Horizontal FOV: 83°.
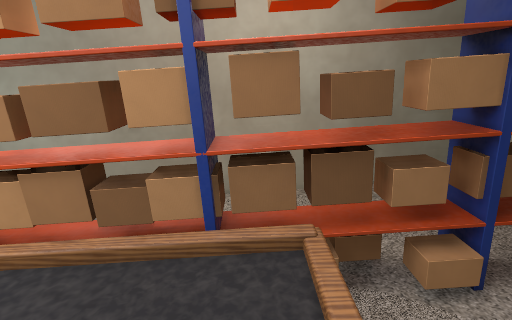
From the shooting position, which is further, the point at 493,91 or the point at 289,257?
the point at 493,91

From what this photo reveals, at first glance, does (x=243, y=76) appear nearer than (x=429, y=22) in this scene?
Yes

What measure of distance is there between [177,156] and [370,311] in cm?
159.8

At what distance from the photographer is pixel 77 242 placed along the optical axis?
4.365 feet

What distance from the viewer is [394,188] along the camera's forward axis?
185.3cm

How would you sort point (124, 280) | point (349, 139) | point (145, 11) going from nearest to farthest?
point (124, 280) < point (349, 139) < point (145, 11)

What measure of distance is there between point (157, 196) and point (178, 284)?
2.665 feet

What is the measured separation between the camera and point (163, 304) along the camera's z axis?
1035 mm

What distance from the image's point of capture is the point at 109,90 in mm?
1737

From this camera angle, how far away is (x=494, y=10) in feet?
5.578

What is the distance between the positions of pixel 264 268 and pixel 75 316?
2.267 ft

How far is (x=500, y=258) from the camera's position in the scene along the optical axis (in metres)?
2.341

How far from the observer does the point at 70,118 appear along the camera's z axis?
166.8cm

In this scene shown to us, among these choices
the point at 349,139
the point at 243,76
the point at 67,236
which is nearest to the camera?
the point at 243,76

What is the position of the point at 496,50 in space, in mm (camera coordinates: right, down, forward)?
(1407, -641, 1705)

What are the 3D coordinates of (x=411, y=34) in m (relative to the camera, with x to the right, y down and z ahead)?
(0.868, -0.701, 1.627)

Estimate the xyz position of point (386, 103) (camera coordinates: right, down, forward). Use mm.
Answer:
(753, -326, 1682)

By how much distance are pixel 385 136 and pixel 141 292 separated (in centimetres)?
153.5

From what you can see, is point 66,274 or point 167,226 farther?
point 167,226

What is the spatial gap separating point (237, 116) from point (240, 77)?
218 mm

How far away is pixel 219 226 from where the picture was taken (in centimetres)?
201.6

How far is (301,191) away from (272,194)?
2.141 metres

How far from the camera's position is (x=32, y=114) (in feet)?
5.438
